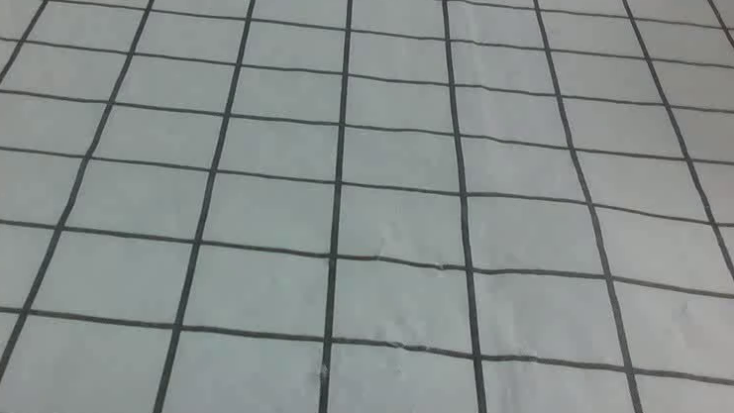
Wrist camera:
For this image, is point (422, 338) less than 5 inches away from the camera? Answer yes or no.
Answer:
No.
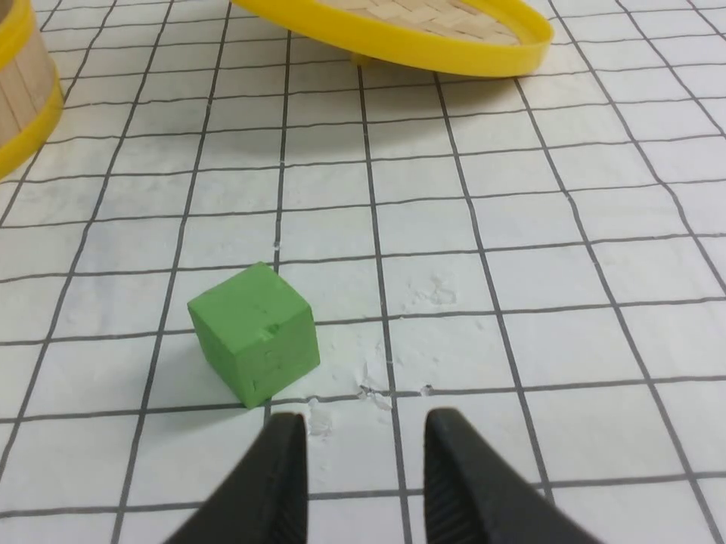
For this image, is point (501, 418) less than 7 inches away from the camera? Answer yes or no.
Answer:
No.
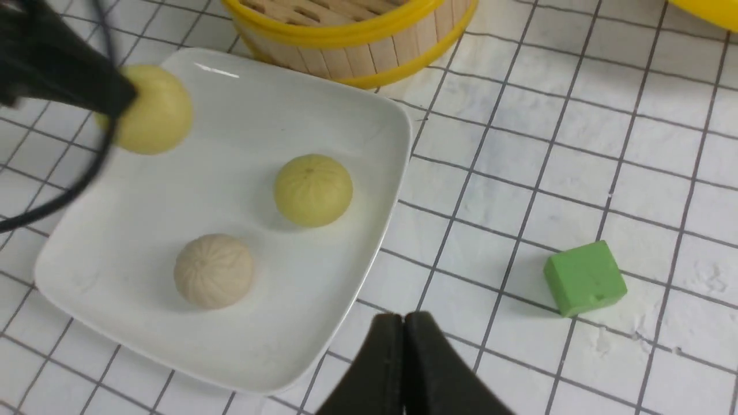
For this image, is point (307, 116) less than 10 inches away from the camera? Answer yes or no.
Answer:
No.
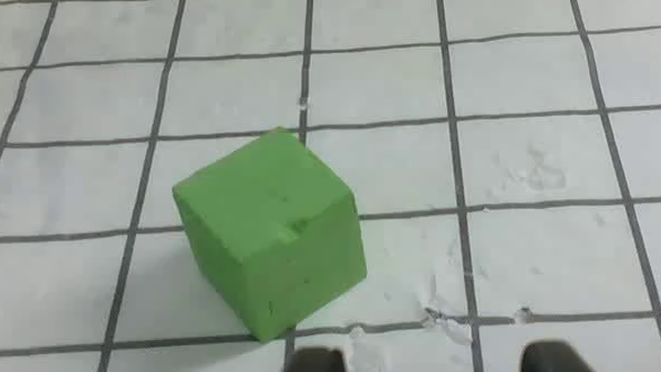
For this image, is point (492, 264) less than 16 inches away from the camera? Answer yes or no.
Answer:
Yes.
